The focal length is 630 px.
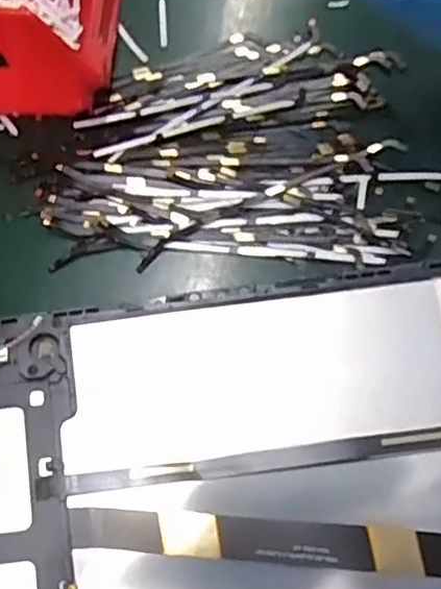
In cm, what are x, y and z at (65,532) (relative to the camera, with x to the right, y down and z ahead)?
(-4.9, 7.5, 18.8)

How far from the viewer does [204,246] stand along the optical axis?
1.033 feet

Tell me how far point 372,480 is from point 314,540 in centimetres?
2.7

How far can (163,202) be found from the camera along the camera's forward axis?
0.322 m

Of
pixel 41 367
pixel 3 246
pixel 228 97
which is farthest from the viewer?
pixel 228 97

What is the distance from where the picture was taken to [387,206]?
328 mm

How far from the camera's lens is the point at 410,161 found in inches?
13.30

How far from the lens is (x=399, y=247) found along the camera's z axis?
318 millimetres

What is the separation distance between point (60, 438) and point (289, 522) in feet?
0.259

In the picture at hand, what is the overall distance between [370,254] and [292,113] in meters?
0.086

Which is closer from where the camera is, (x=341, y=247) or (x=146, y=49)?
(x=341, y=247)

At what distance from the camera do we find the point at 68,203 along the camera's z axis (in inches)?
12.55

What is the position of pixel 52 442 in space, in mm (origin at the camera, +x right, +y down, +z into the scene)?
(-55, 49, 201)

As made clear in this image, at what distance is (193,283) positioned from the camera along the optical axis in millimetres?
310

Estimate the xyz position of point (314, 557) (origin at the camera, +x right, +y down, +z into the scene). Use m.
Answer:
(0.029, 0.081, 0.191)

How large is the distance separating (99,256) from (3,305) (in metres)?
0.052

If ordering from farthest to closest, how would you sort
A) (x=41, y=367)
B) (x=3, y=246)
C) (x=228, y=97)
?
(x=228, y=97) > (x=3, y=246) > (x=41, y=367)

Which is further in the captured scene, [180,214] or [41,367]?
[180,214]

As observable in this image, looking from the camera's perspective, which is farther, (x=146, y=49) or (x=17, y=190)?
(x=146, y=49)

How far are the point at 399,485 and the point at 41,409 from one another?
119 mm

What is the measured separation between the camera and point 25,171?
326mm

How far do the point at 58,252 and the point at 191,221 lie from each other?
66mm

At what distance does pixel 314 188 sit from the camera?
330 mm
